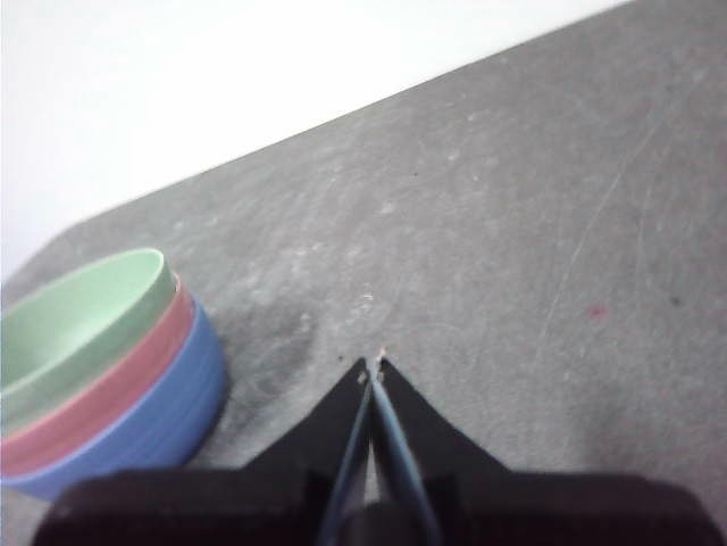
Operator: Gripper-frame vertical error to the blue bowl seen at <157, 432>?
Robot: Down 11 cm.
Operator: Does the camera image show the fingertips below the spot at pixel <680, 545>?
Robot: No.
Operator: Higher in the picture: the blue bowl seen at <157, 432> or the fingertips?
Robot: The fingertips.
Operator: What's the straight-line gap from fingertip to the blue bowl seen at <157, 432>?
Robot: 20 cm.
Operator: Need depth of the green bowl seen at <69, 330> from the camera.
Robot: 36 cm.
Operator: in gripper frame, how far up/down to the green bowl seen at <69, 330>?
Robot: Down 10 cm.
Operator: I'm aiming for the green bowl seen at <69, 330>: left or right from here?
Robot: Left.
